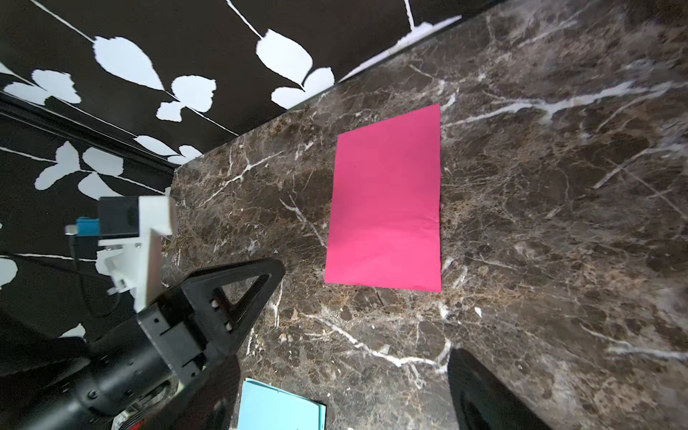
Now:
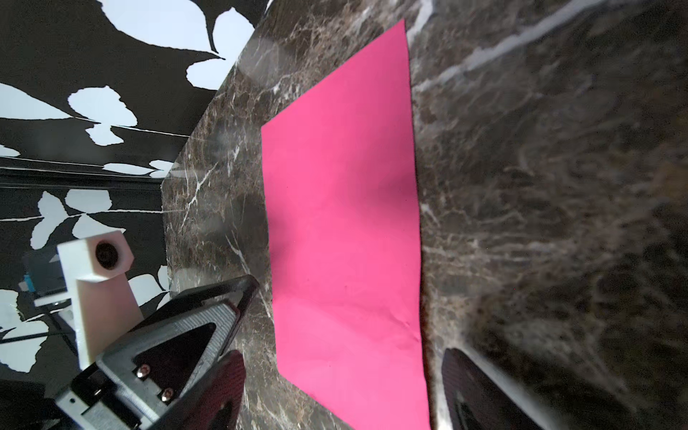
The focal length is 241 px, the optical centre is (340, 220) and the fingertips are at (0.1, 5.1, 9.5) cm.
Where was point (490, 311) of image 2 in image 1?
[471, 203]
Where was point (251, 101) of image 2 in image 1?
[333, 118]
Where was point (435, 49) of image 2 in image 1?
[455, 113]
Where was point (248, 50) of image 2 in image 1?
[336, 91]
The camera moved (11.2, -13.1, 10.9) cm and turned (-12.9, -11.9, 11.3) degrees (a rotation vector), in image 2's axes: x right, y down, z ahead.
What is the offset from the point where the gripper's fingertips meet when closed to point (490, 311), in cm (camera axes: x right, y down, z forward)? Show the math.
Match in image 1: (471, 203)
Lens distortion: small
Corrected for the turn = (471, 203) rotated by (12.9, 11.9, -11.3) degrees = (543, 102)
Shift in y = 102 - 311 = -209 px
Pixels from centre = 102 - 220 = -118 px
Depth = (focal length × move down - pixels from centre × move ahead) / shift = (241 × (-13.1) - (-118) × 10.9) / (-209) = (-3157.1 - (-1286.2)) / (-209) = -1870.9 / (-209) = 9.0 cm
Right of the camera ≈ 5.6 cm
Down from the camera ≈ 3.1 cm
Offset = (right, down, depth) - fingertips = (5.6, 3.1, 9.0) - (0.1, 5.1, 9.5) = (5.5, -2.0, -0.5) cm
Between the fingers? no
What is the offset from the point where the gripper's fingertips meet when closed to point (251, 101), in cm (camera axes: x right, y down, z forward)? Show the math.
Match in image 1: (333, 118)
Lens distortion: small
Corrected for the turn = (333, 118) rotated by (12.9, 11.9, -11.3) degrees = (357, 44)
Shift in x = 357 - 251 = 106 px
Pixels from centre = 357 - 340 = 17 px
Depth = (focal length × move right - pixels from centre × move ahead) / shift = (241 × 11.2 - 17 × 10.9) / 106 = (2699.2 - 185.3) / 106 = 2513.9 / 106 = 23.7 cm
Right of the camera ≈ -8.7 cm
Down from the camera ≈ -10.9 cm
Offset = (right, down, depth) - fingertips = (-8.7, -10.9, 23.7) - (0.1, 5.1, 9.5) = (-8.8, -16.0, 14.2) cm
Between the fingers? no
